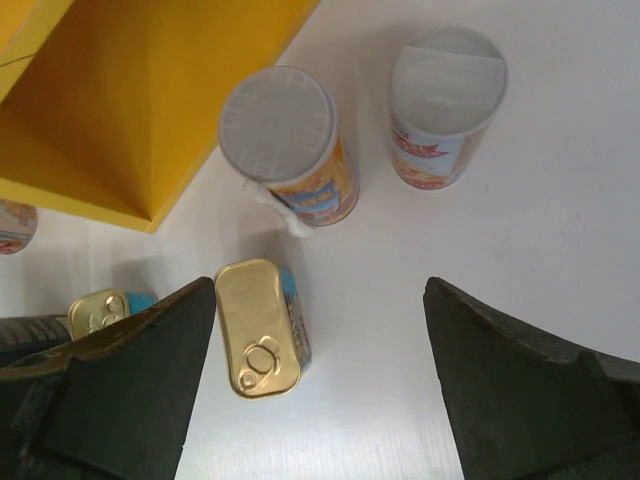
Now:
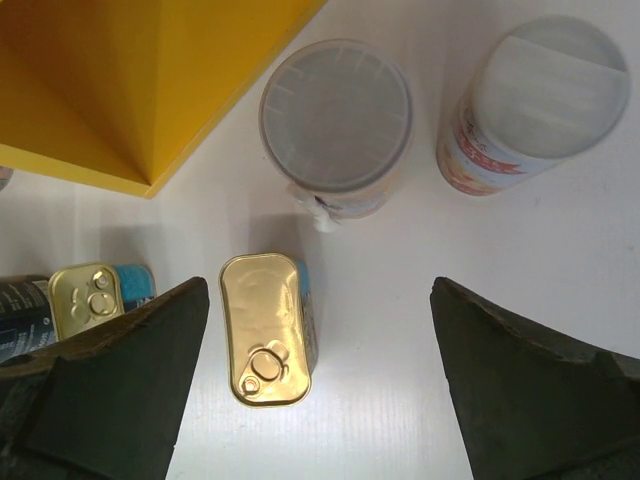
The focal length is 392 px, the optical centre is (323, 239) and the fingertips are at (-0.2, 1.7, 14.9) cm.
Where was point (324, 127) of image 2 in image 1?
[267, 132]
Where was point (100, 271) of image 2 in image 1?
[111, 296]
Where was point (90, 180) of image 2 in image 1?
[98, 216]
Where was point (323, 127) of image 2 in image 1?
[266, 132]
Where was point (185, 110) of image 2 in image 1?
[175, 154]
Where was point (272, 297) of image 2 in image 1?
[259, 298]
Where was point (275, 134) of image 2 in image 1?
[230, 143]
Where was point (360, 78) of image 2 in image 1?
[290, 91]
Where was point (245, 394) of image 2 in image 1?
[244, 389]
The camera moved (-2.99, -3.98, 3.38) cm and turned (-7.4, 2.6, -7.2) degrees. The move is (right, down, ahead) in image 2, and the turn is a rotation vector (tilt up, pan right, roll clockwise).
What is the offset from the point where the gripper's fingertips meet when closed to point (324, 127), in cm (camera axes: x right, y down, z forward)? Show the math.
Same point in image 1: (267, 132)
Lens distortion: small
Corrected for the turn = (267, 132) rotated by (7.4, -2.6, 7.2) degrees = (264, 67)
Shift in x = 264 − 324 = -60 px
Pixels from centre = 264 − 323 = -59 px
Depth = (focal length × move right − pixels from centre × move ahead) / shift = (392 × (-2.99) − (-59) × 3.38) / (-60) = (-1172.08 − (-199.42)) / (-60) = -972.66 / (-60) = 16.2 cm
Right of the camera = (x − centre x) × depth / focal length = (324 − 323) × 16.2 / 392 = 0.0 cm
Down from the camera = (y − centre y) × depth / focal length = (127 − 239) × 16.2 / 392 = -4.6 cm
Offset = (right, down, depth) − fingertips = (0.0, -4.6, 16.2) − (-0.2, 1.7, 14.9) = (0.2, -6.3, 1.3) cm
Would closing now pinch that exact spot? no
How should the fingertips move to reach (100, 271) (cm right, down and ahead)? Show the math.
Same point in image 1: (111, 296)
Lens distortion: small
Corrected for the turn = (111, 296) rotated by (7.4, -2.6, 7.2) degrees = (86, 217)
Shift in y = 217 − 271 = -54 px
Pixels from centre = 217 − 239 = -22 px
Depth = (focal length × move down − pixels from centre × move ahead) / shift = (392 × (-3.98) − (-22) × 3.38) / (-54) = (-1560.16 − (-74.36)) / (-54) = -1485.8 / (-54) = 27.5 cm
Right of the camera ≈ -15.8 cm
Down from the camera ≈ 2.2 cm
Offset = (right, down, depth) − fingertips = (-15.8, 2.2, 27.5) − (-0.2, 1.7, 14.9) = (-15.6, 0.5, 12.6) cm
Would closing now pinch that exact spot? no
